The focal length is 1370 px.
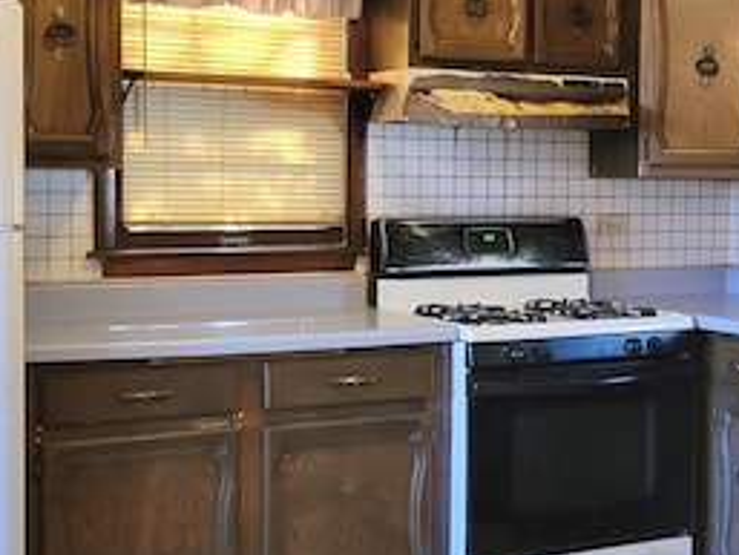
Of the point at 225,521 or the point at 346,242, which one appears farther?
the point at 346,242

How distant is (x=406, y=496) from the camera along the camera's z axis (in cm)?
374

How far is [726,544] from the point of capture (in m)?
3.97

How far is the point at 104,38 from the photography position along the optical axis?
11.8ft

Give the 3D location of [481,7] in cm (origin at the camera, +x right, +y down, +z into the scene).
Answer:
(33, -80, 402)

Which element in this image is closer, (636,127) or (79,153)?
(79,153)

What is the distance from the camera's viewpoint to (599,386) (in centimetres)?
385

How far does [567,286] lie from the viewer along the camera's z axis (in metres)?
4.40

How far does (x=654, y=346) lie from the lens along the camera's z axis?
3.93 m

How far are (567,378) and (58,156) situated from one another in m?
1.49

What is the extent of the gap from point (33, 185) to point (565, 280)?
1666mm

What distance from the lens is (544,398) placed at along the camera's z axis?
12.4 ft

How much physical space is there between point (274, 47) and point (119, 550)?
1.54 meters

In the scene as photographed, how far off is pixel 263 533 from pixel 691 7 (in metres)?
2.06

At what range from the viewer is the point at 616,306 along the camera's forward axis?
164 inches

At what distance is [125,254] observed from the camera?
3.93m

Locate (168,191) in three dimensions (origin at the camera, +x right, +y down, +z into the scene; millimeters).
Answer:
(-574, -250, 4008)

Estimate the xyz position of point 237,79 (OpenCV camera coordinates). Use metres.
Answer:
(-0.37, -0.57, 3.95)

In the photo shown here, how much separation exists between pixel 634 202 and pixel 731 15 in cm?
78

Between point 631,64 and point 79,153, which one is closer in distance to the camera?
point 79,153

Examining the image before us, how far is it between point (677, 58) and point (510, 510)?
1.51 meters
